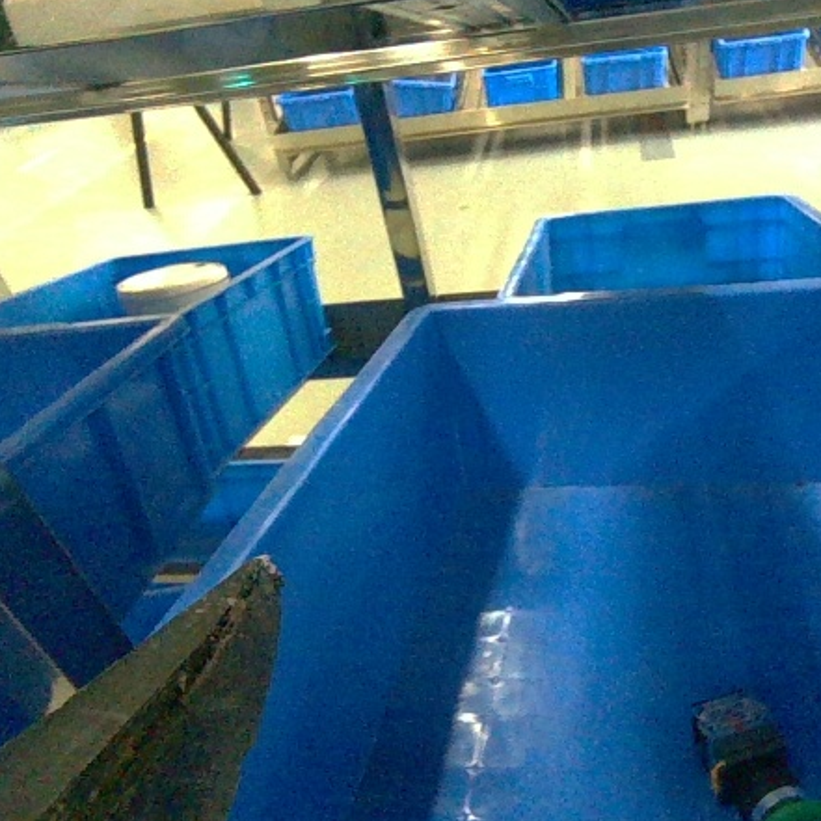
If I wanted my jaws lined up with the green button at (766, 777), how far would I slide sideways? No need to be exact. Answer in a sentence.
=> It's 10cm right.
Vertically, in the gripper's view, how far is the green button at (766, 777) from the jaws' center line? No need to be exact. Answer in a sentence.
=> Moving 25cm down aligns it.
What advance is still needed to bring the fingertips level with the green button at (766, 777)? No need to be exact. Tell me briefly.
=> About 14cm along the axis.
